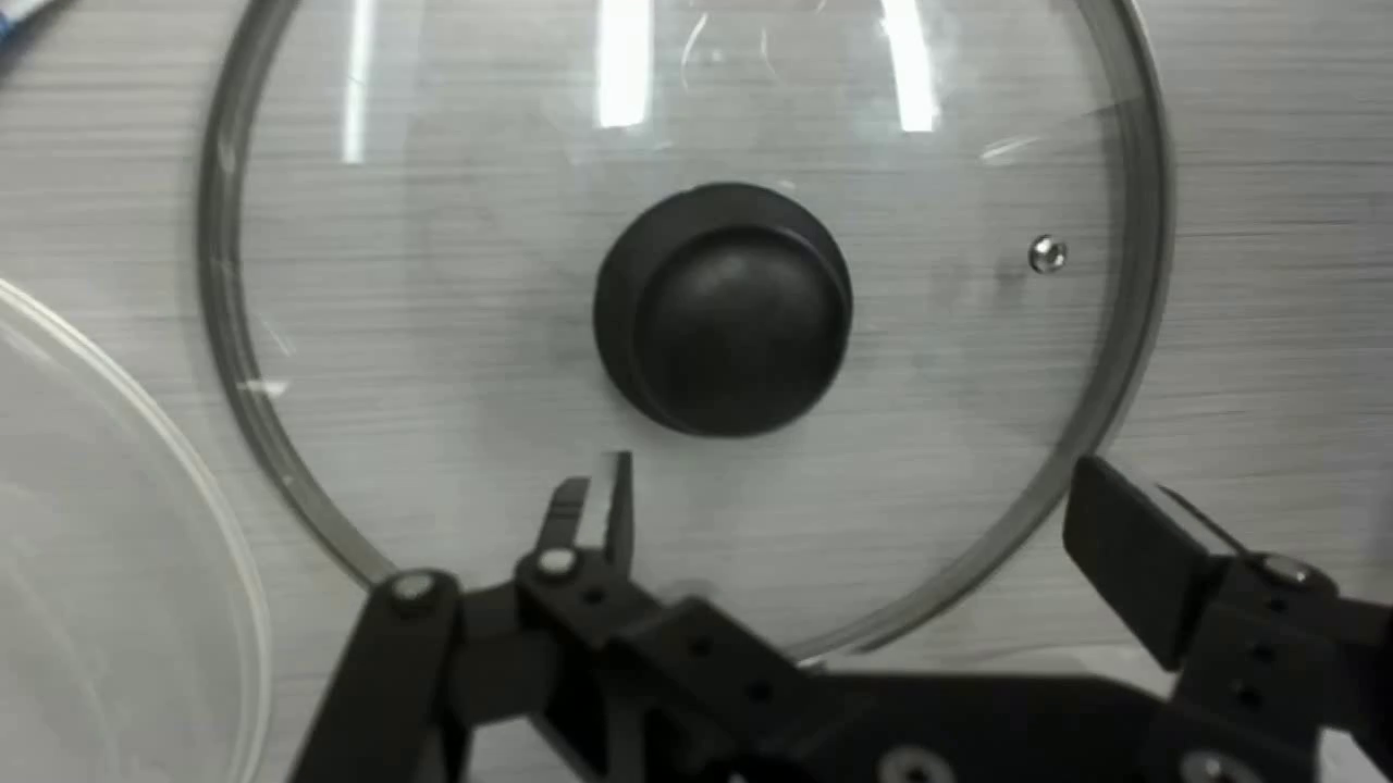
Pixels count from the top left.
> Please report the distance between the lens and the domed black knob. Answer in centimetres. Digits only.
15.4
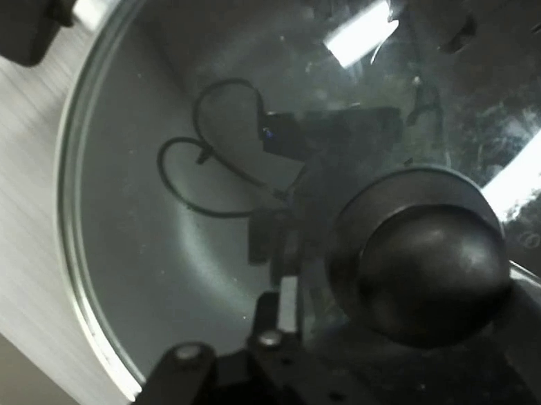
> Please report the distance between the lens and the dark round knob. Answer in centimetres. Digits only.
14.9
